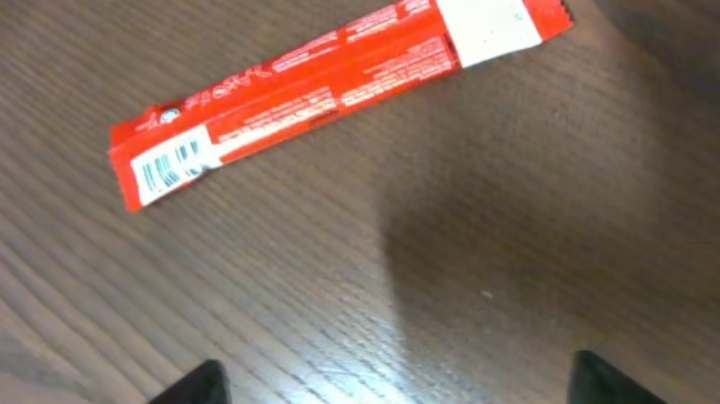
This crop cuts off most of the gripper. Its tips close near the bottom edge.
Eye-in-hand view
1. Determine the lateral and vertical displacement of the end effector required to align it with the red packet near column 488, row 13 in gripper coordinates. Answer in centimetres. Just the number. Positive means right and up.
[+3.0, +6.5]
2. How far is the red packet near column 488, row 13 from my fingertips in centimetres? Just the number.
11.9
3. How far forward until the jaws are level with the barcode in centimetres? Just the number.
8.7
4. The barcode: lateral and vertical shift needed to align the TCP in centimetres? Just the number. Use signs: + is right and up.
[-7.4, +1.8]
